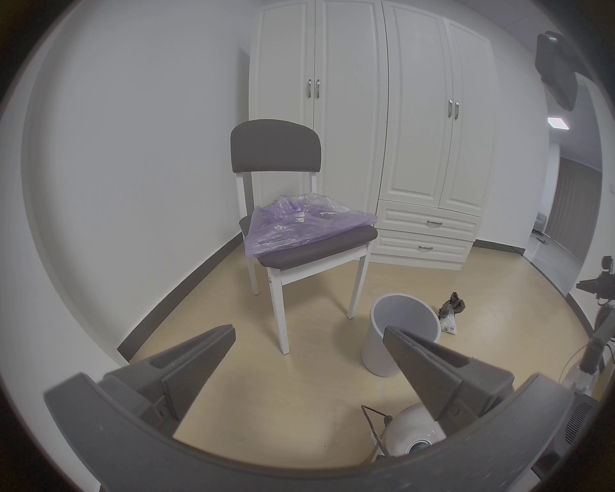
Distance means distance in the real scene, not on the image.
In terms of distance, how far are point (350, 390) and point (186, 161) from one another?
1229mm

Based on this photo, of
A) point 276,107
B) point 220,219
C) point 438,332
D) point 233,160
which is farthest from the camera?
point 220,219

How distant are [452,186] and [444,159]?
172 millimetres

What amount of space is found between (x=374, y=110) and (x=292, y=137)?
507 millimetres

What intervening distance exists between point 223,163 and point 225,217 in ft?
1.233

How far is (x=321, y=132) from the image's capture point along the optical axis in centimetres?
79.9

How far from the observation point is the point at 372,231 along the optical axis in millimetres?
502

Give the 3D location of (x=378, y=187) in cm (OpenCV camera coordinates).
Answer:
(40.9, -33.9, 88.2)

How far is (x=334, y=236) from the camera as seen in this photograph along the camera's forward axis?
426mm

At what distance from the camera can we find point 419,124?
0.661 metres

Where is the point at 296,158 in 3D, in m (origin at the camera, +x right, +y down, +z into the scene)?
(-0.046, -0.364, 0.633)

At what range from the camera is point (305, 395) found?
0.425 m

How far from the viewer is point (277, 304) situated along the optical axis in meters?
0.429

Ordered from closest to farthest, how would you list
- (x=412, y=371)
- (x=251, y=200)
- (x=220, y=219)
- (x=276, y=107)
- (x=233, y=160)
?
(x=412, y=371)
(x=233, y=160)
(x=276, y=107)
(x=220, y=219)
(x=251, y=200)

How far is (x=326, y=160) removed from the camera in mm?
869

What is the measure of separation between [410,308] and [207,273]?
109.9 cm

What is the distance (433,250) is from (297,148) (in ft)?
3.505

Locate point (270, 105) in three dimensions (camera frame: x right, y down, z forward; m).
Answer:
(-0.213, -0.807, 0.762)

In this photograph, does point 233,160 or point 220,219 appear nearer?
point 233,160

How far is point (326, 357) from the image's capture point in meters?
0.549

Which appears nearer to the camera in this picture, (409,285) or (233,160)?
(233,160)

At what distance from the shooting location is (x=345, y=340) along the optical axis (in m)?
0.613

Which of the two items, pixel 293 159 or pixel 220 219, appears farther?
pixel 220 219
